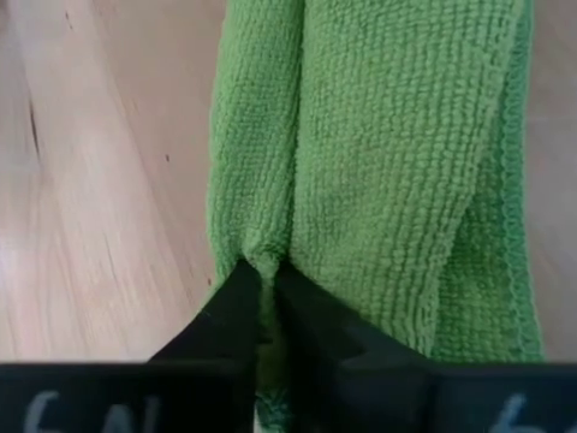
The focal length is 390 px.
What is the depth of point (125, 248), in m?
0.133
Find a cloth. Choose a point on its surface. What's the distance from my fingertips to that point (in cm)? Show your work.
Where the fingertips would meet: pixel (272, 283), depth ≈ 10.9 cm
Cloth: pixel (392, 168), depth ≈ 8.3 cm
Forward = object depth − fingertip depth = 8.3 − 10.9 = -2.6 cm
Right of the fingertips ≈ 2.3 cm
Down from the fingertips ≈ -2.9 cm
Total distance = √(forward² + right² + down²) = √((-2.6)² + 2.3² + (-2.9)²) = 4.5 cm
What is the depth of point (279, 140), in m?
0.100
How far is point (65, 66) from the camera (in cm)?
15.6
